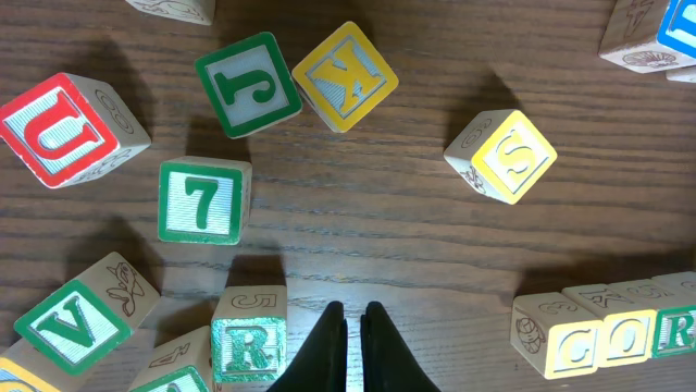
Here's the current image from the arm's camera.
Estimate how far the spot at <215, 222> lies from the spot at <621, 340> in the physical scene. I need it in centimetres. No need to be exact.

20 cm.

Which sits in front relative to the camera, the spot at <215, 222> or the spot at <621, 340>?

The spot at <215, 222>.

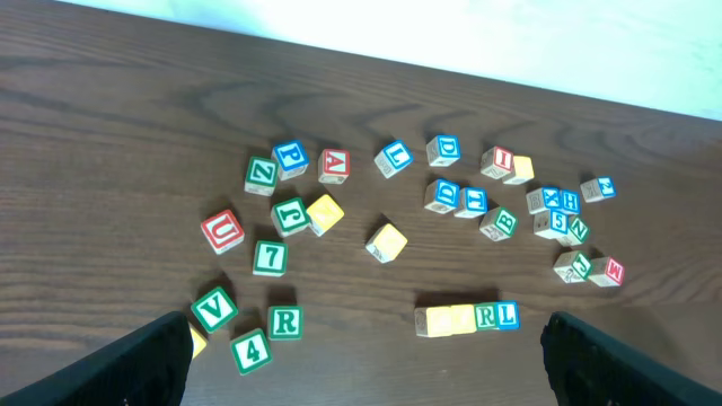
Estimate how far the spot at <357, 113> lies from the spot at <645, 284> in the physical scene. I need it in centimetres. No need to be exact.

51 cm.

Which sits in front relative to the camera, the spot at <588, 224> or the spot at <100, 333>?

The spot at <100, 333>.

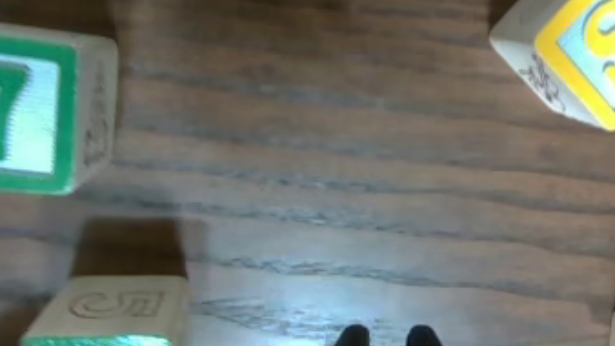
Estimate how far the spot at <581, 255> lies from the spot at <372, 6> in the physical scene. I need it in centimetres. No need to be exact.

9 cm.

